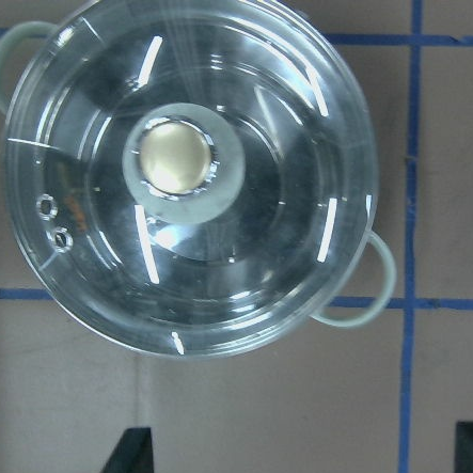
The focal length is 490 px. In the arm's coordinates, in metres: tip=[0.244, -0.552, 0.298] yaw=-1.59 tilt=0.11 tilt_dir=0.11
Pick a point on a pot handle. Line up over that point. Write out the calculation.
Pot handle: at (30, 29)
Where the gripper would land: (283, 324)
Error right in the image ≈ -0.198 m
Error up in the image ≈ 0.245 m
Image right, in the arm's axes = (cos(yaw), sin(yaw)) = (cos(-1.59), sin(-1.59)) = (-0.019, -1.000)
Image up, in the arm's axes = (-sin(yaw), cos(yaw)) = (1.000, -0.019)
Move = error right × image right + error up × image up = -0.198 × (-0.019, -1.000) + 0.245 × (1.000, -0.019) = (0.249, 0.193) m
New position = tip + move = (0.244, -0.552) + (0.249, 0.193) = (0.493, -0.359) m
Length of the move = √(0.249² + 0.193²) = 0.315 m
Lined up already (within 0.02 m)? 0.315 ≥ 0.02, so no
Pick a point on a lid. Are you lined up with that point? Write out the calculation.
Lid: at (189, 152)
Where the gripper would land: (283, 324)
Error right in the image ≈ -0.051 m
Error up in the image ≈ 0.116 m
Image right, in the arm's axes = (cos(yaw), sin(yaw)) = (cos(-1.59), sin(-1.59)) = (-0.019, -1.000)
Image up, in the arm's axes = (-sin(yaw), cos(yaw)) = (1.000, -0.019)
Move = error right × image right + error up × image up = -0.051 × (-0.019, -1.000) + 0.116 × (1.000, -0.019) = (0.117, 0.049) m
New position = tip + move = (0.244, -0.552) + (0.117, 0.049) = (0.361, -0.503) m
Length of the move = √(0.117² + 0.049²) = 0.127 m
Lined up (within 0.02 m)? 0.127 ≥ 0.02, so no
